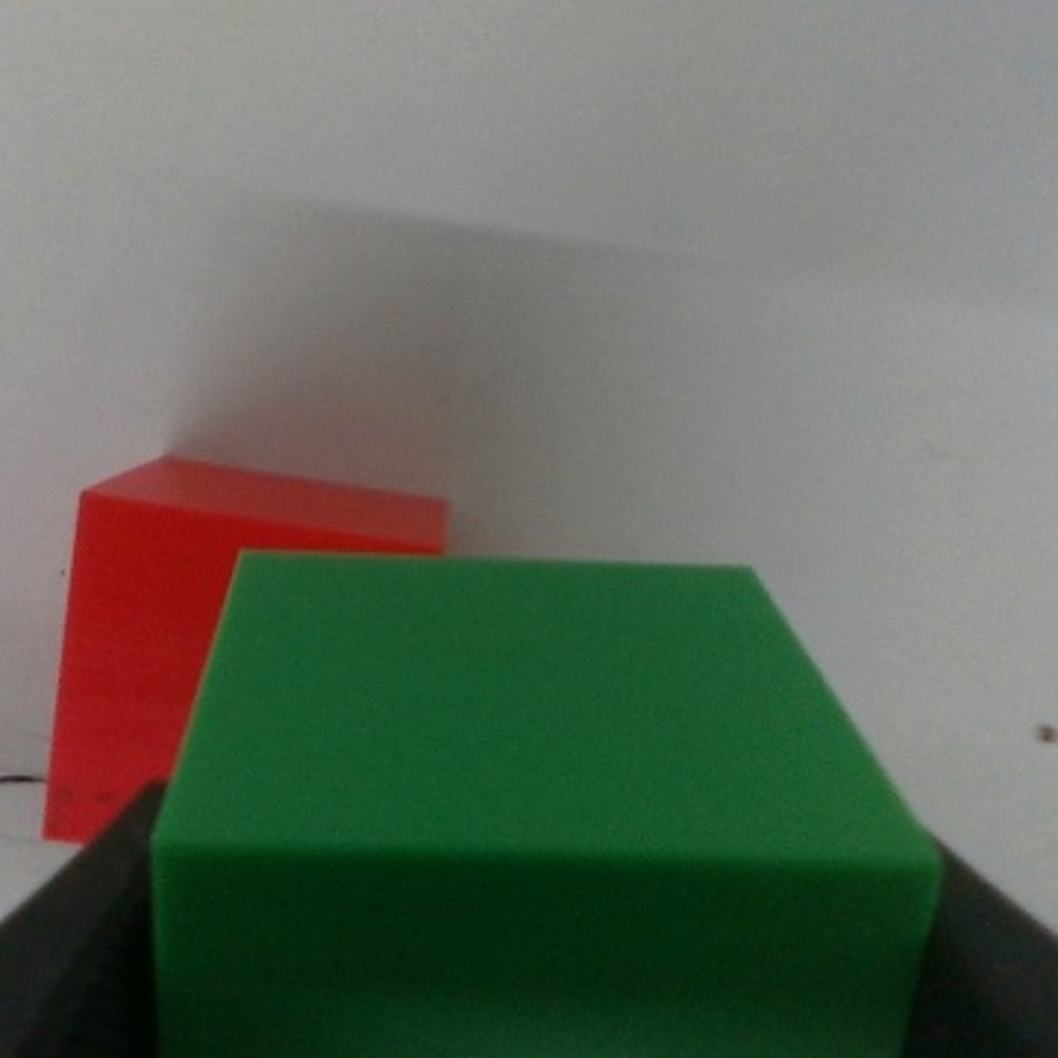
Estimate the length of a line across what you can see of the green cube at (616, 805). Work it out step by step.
True size ≈ 5.2 cm
Opposite edges: (166, 805), (903, 805)
Size in pixels = 903 − 166 = 737 px
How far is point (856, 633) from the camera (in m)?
0.22
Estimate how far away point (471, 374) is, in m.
0.22
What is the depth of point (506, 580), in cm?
12.3
